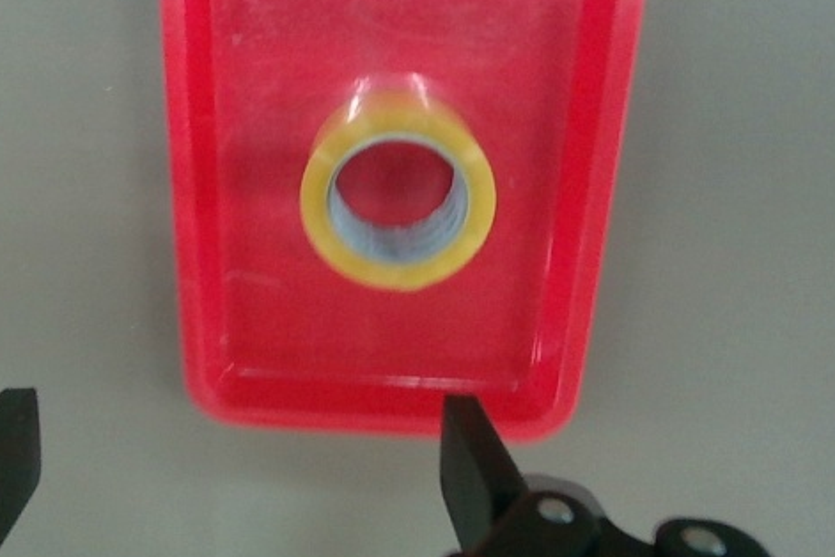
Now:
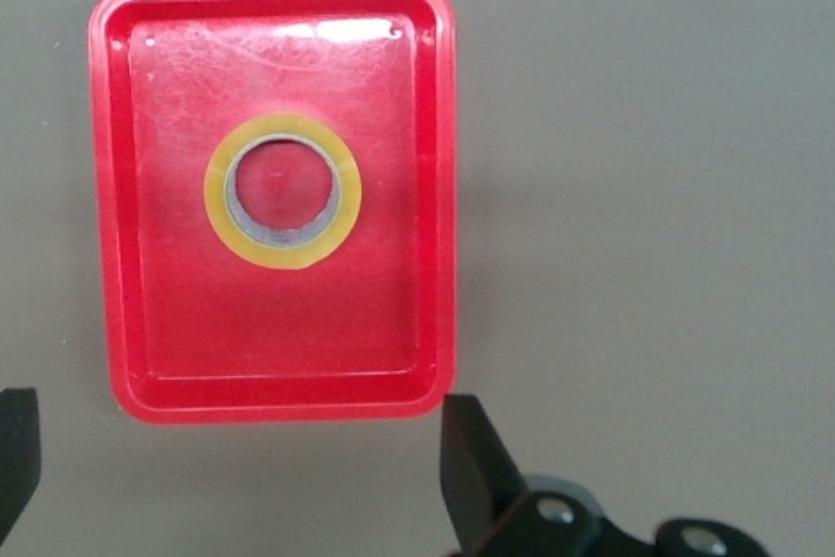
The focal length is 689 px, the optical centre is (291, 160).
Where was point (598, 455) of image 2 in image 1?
[727, 485]
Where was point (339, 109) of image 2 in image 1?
[471, 89]
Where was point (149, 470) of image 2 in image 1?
[225, 456]
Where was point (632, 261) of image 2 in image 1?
[815, 288]
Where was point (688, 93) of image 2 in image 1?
out of view
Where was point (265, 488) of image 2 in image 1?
[347, 483]
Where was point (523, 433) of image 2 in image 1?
[643, 456]
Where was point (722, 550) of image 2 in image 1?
on the gripper
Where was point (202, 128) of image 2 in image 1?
[299, 104]
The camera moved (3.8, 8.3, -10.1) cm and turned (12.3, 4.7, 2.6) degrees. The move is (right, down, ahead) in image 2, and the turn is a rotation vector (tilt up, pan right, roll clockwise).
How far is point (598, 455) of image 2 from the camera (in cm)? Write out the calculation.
In image 1: (727, 485)
Lens distortion: small
Corrected for the turn = (727, 485) rotated by (-12.3, -4.7, -2.6) degrees = (720, 644)
Shift in y = 644 − 455 = 189 px
Pixels from centre = 644 − 160 = 484 px
Depth = (focal length × move down − pixels from centre × move ahead) ÷ shift = (689 × 8.3 − 484 × (-10.1)) ÷ 189 = (5718.7 − (-4888.4)) ÷ 189 = 10607.1 ÷ 189 = 56.1 cm
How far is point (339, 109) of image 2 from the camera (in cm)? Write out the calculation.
In image 1: (471, 89)
Lens distortion: small
Corrected for the turn = (471, 89) rotated by (-12.3, -4.7, -2.6) degrees = (412, 231)
Shift in y = 231 − 109 = 122 px
Pixels from centre = 231 − 160 = 71 px
Depth = (focal length × move down − pixels from centre × move ahead) ÷ shift = (689 × 8.3 − 71 × (-10.1)) ÷ 122 = (5718.7 − (-717.1)) ÷ 122 = 6435.8 ÷ 122 = 52.8 cm
